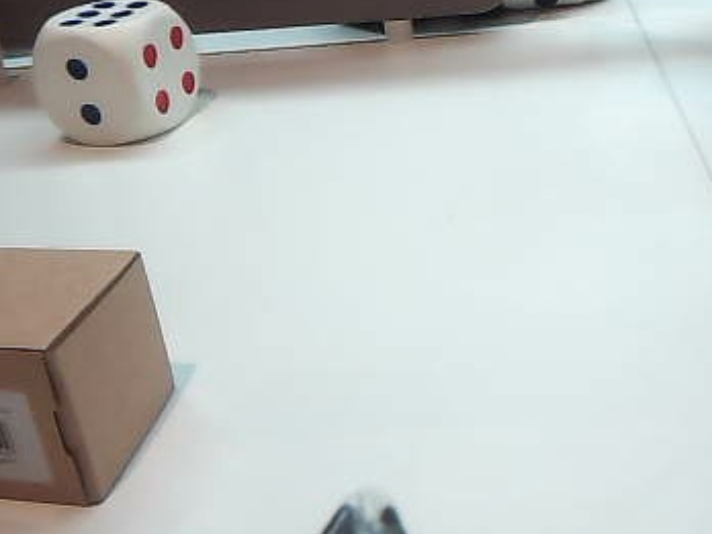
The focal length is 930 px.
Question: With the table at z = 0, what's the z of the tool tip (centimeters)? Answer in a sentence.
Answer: The tool tip's height over the table is 17.1 centimeters.

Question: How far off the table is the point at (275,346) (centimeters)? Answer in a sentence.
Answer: The point at (275,346) is 0.0 centimeters above the table.

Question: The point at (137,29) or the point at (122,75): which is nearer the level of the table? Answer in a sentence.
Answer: Of the point at (137,29) and the point at (122,75), the point at (122,75) is lower.

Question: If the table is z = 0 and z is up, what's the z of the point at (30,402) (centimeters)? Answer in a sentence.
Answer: Relative to the table, the height of the point at (30,402) is 4.6 centimeters.

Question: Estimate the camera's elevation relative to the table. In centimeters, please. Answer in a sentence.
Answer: The camera is 24.4 centimeters above the table.

